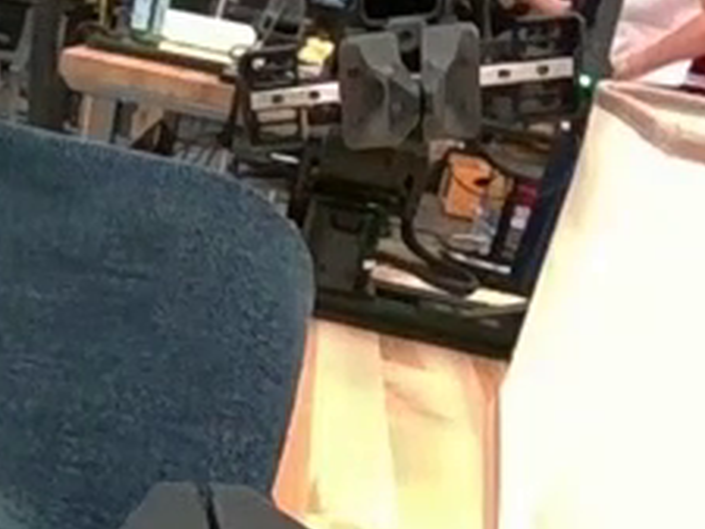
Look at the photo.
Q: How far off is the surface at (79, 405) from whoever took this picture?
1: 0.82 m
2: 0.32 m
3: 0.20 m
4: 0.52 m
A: 3: 0.20 m
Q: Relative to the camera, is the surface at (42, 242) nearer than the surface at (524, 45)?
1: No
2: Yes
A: 2: Yes
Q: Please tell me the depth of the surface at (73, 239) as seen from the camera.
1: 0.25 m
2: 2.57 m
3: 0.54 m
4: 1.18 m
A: 1: 0.25 m
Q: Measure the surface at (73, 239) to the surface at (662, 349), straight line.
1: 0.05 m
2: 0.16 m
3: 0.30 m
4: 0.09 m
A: 3: 0.30 m
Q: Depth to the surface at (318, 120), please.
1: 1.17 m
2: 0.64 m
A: 2: 0.64 m
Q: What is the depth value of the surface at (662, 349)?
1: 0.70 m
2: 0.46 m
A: 2: 0.46 m
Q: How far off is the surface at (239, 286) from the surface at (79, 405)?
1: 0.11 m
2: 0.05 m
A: 2: 0.05 m
